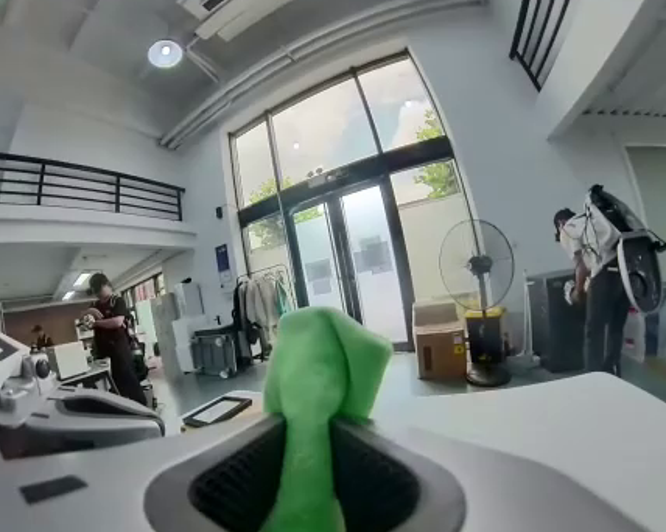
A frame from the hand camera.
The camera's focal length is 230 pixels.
<question>What distance separates the green cloth from the camera (m)? (Use "none" if it's out of view.)</question>
<answer>0.09 meters</answer>
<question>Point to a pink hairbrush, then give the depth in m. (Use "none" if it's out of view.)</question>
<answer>none</answer>
